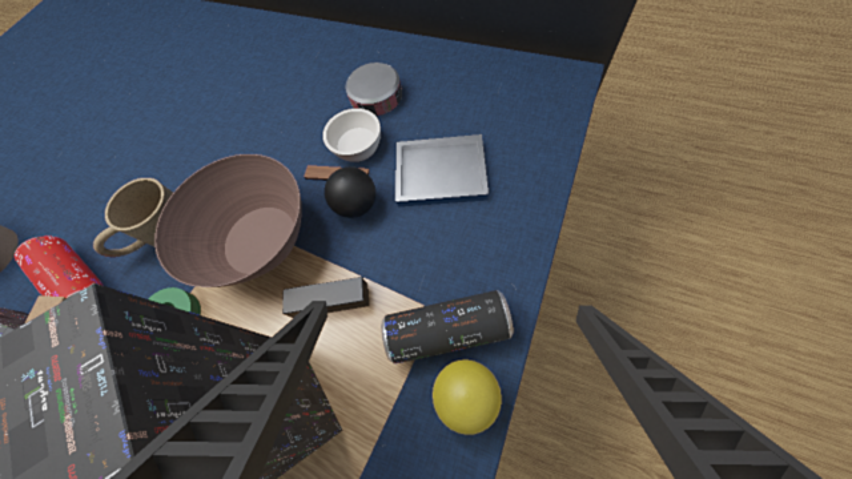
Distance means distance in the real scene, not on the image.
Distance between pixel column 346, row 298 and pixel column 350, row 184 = 0.138 meters
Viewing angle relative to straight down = 25°
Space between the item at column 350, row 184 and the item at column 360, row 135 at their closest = 0.031 meters
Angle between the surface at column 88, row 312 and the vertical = 90°
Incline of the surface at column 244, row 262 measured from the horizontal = 0°
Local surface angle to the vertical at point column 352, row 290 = 90°
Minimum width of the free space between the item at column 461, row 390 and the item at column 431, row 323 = 0.011 meters
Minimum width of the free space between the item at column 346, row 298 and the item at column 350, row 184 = 0.083 meters
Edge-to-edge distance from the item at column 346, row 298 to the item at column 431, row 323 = 0.032 meters
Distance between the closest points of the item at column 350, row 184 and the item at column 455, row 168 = 0.027 meters
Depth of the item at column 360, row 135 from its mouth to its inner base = 0.027 meters
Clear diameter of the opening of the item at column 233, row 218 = 0.175 meters
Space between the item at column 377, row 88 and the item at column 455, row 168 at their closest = 0.072 meters
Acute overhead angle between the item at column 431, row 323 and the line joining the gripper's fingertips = 12°
